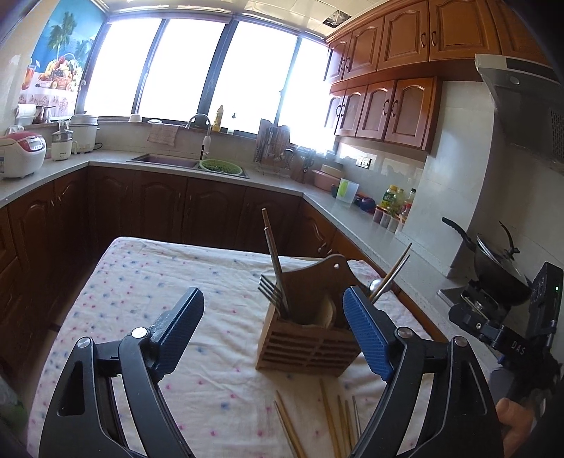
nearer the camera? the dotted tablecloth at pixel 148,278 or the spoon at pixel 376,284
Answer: the spoon
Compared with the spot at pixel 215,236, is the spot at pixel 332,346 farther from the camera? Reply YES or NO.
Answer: NO
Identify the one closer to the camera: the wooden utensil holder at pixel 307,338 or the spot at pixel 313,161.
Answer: the wooden utensil holder at pixel 307,338
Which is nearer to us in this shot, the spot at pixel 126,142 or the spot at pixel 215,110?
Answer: the spot at pixel 126,142
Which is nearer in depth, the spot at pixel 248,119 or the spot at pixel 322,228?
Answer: the spot at pixel 322,228
